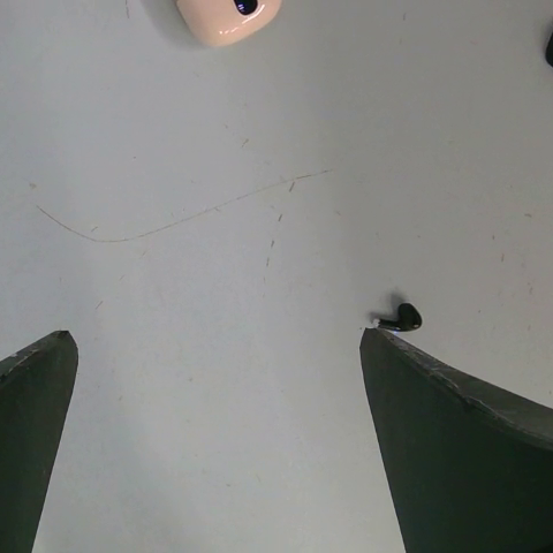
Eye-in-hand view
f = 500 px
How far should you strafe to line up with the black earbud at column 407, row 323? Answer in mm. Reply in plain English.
121 mm right or so.
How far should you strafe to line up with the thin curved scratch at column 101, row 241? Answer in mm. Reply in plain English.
60 mm left or so.
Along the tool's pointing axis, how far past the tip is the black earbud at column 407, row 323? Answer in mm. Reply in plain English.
101 mm more.
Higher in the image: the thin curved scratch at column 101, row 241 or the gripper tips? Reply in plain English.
The thin curved scratch at column 101, row 241 is higher in the image.
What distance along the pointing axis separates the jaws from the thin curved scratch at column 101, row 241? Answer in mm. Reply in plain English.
Roughly 96 mm ahead of the tips.
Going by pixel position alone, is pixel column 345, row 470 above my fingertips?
No.
